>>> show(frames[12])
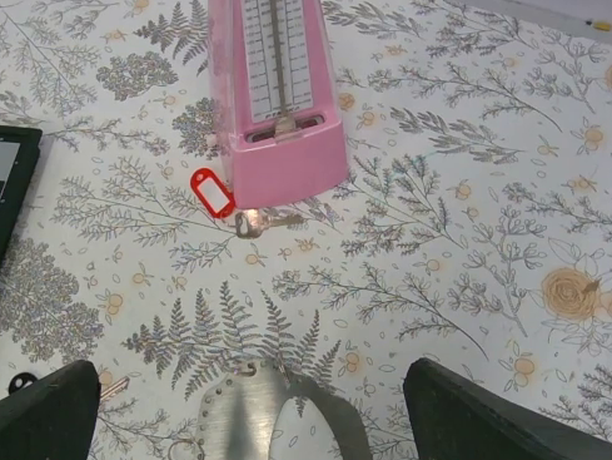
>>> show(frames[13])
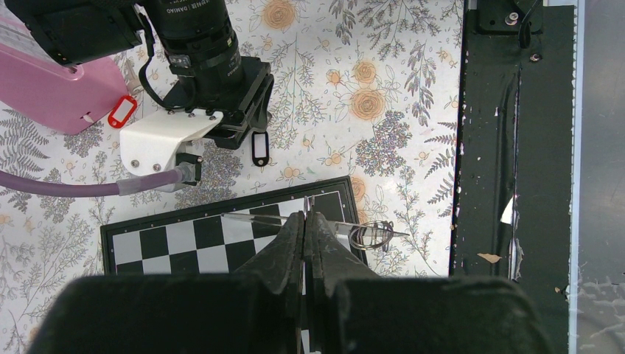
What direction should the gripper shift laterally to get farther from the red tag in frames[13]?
Right.
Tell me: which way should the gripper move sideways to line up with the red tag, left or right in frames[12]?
Left.
